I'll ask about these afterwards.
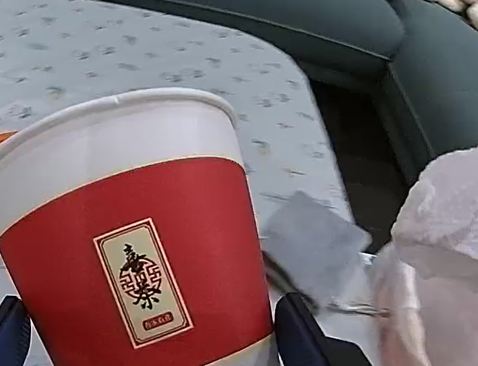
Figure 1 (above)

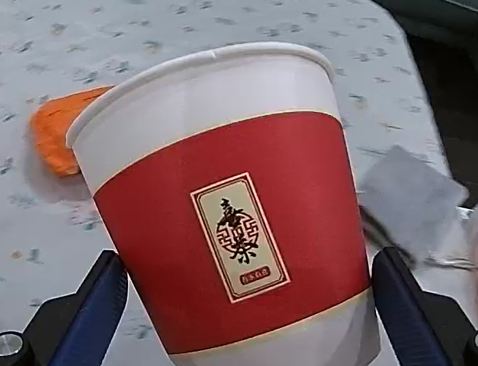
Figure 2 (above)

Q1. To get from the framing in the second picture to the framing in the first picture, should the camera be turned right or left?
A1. Right.

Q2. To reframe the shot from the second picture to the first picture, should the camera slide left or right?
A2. Right.

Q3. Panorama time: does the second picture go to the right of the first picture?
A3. No.

